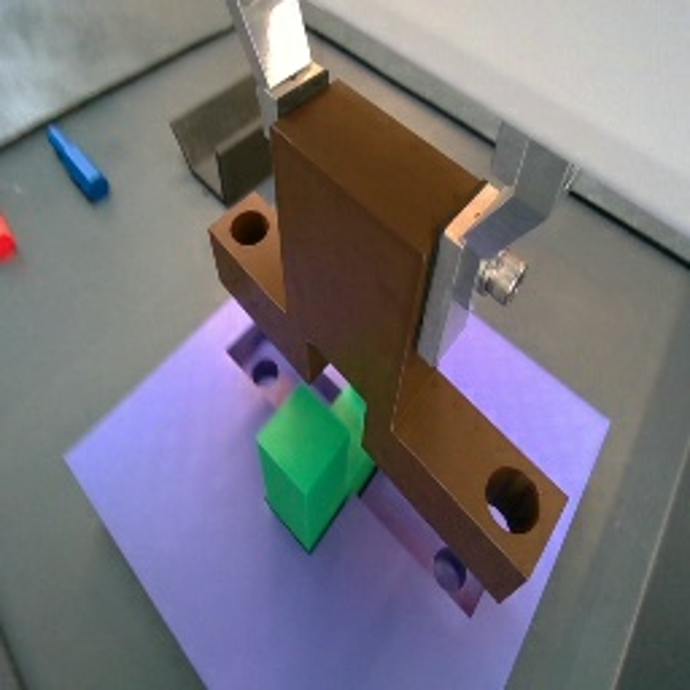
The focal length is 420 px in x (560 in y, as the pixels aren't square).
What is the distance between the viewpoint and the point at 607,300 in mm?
378

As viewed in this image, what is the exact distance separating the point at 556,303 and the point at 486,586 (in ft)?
0.864

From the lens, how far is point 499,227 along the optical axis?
10.0 centimetres

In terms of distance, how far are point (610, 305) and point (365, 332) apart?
326 millimetres

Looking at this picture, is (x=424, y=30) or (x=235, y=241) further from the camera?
(x=235, y=241)

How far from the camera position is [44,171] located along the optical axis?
44.1cm

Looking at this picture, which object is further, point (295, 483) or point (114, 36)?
point (114, 36)

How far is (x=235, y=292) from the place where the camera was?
0.235m

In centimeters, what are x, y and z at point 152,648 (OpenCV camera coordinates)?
(-10.7, 13.0, 24.2)

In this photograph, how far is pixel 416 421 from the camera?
0.570 ft

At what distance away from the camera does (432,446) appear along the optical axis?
169 millimetres

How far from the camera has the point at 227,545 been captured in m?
0.217

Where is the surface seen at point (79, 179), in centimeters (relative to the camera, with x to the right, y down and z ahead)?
(-25.7, -12.6, 41.7)

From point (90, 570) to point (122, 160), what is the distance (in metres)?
0.329

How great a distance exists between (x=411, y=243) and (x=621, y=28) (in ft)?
0.208

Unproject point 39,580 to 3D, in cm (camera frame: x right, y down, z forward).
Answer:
(-18.3, 10.7, 25.7)

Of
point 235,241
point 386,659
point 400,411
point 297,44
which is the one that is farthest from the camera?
point 235,241

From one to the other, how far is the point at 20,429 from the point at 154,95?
1.141 feet

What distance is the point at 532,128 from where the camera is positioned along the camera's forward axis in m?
0.065

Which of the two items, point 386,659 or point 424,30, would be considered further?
point 386,659

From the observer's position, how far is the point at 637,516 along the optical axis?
0.286 metres

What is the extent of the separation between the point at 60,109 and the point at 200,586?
472 millimetres

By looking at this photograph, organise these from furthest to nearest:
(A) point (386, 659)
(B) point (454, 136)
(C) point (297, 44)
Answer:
(B) point (454, 136) → (A) point (386, 659) → (C) point (297, 44)
